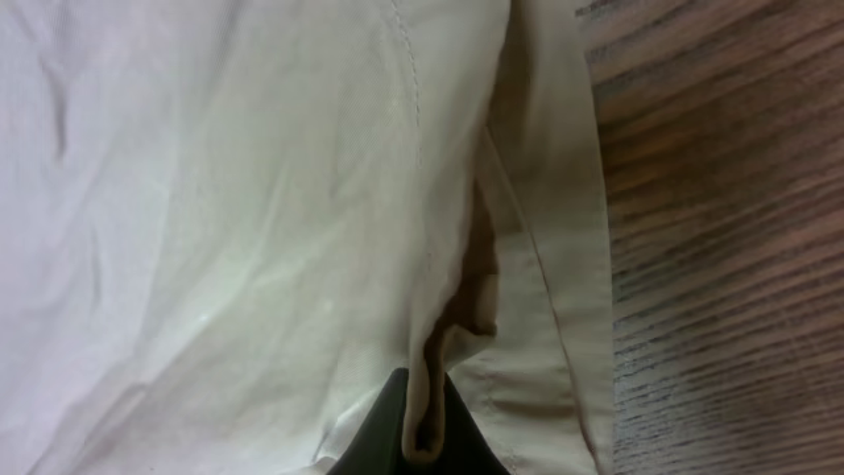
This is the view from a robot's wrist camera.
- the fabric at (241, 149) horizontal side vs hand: left
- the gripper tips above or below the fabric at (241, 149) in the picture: below
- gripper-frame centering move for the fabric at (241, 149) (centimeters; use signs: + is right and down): [-5.9, -3.8]
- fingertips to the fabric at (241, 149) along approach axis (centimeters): 6.9
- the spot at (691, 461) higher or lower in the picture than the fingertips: lower
